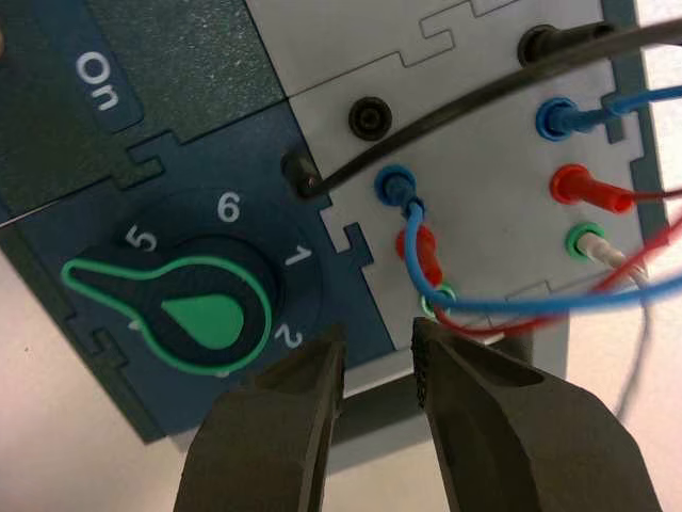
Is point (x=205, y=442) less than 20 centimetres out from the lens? yes
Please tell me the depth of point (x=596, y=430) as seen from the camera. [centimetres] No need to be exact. roughly 7 centimetres
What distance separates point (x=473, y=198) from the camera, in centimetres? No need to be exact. roughly 15 centimetres
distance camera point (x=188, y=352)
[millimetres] roughly 149 millimetres
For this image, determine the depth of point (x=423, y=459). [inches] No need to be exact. roughly 12 inches
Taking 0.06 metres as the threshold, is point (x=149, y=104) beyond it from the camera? yes
